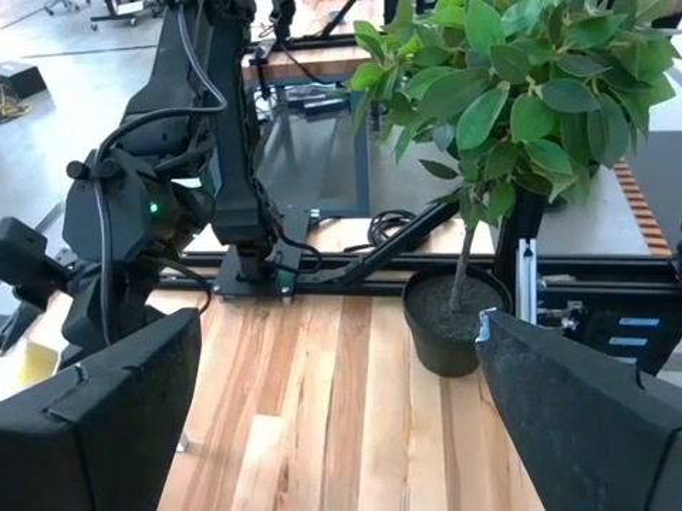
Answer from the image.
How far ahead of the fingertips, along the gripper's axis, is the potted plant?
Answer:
0.221 metres
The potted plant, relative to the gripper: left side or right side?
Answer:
right
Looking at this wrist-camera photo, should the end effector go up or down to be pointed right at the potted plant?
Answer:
up
